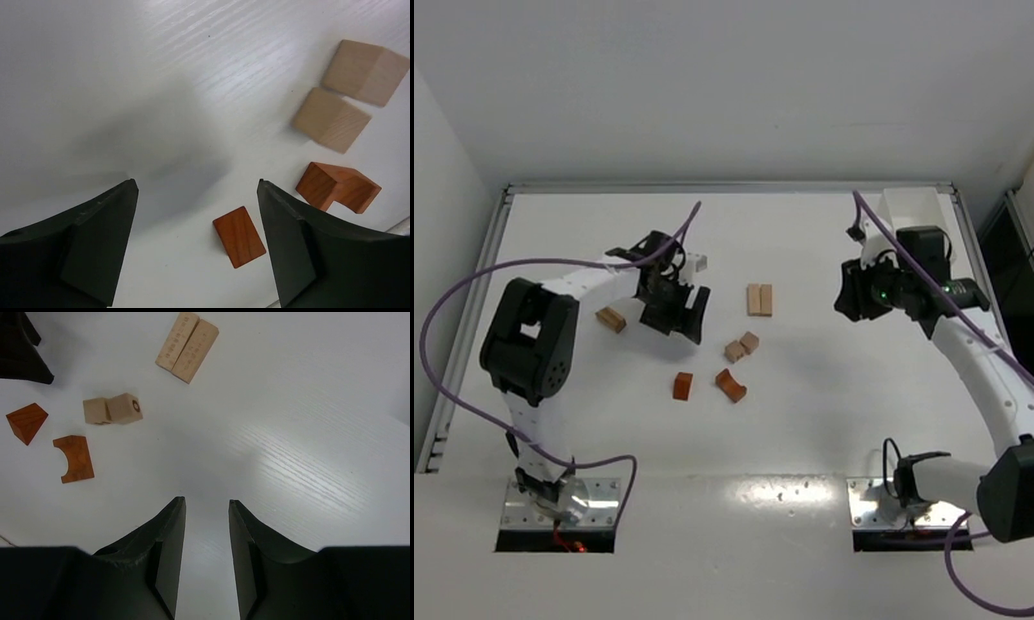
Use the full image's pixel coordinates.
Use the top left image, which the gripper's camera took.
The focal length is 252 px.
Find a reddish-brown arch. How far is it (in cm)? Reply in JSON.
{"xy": [338, 186], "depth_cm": 18.8}
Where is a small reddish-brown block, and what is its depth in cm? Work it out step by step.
Location: (239, 236)
Edge pixels: (227, 213), (250, 261)
Size in the image = sqrt((250 - 227)^2 + (261 - 213)^2) = 53 px
Real size ≈ 4.2 cm
Depth = focal length * real size / size in the image = 252 * 4.2 / 53 = 20.0 cm
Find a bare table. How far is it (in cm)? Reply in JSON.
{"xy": [128, 77], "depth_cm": 12.7}
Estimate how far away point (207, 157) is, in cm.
16.9
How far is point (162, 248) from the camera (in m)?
0.202
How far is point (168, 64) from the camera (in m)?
0.130
